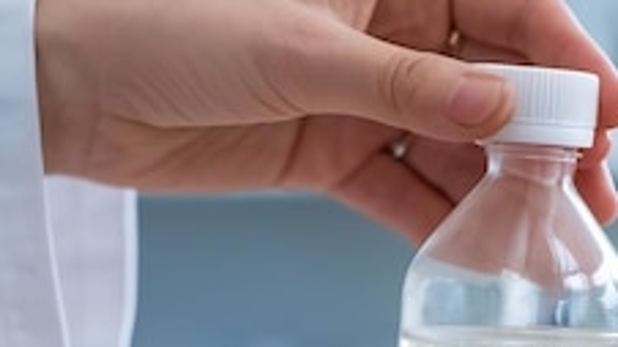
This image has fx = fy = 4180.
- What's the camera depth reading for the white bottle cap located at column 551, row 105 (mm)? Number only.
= 1032
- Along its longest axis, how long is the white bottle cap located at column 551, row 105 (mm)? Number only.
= 30
